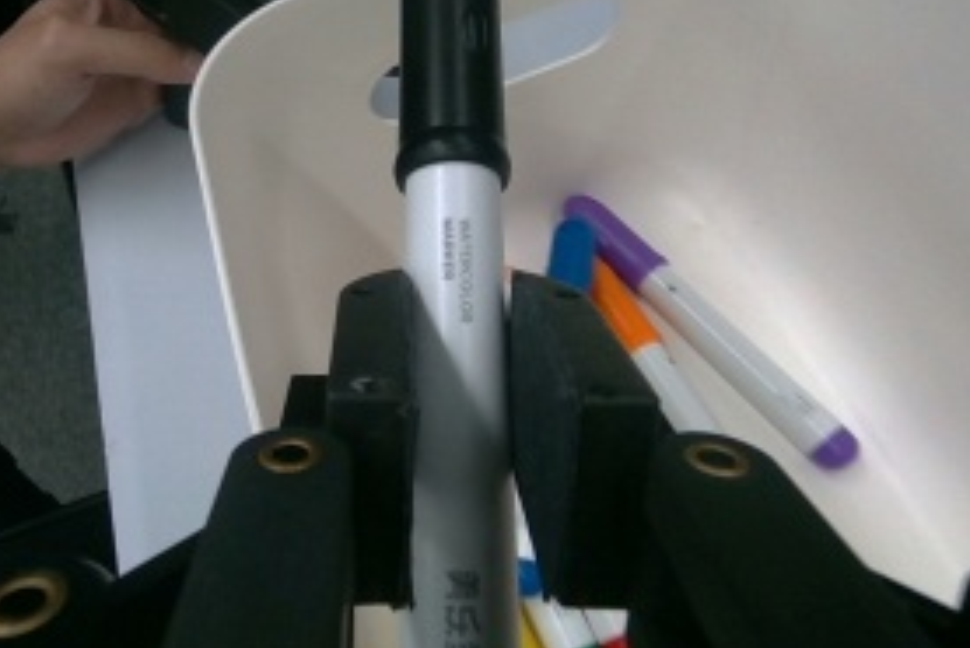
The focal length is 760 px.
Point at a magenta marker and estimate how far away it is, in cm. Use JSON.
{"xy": [793, 408], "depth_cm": 26.0}
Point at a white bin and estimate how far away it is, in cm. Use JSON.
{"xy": [831, 110], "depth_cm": 23.3}
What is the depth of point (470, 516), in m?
0.08
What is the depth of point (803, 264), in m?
0.27
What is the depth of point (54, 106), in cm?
32.1
